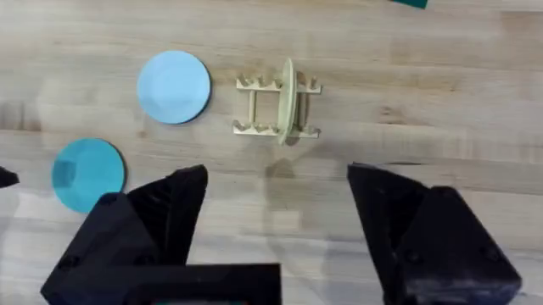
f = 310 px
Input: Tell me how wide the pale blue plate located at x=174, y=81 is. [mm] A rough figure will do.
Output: 114 mm
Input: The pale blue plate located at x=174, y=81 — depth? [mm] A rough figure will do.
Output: 483 mm
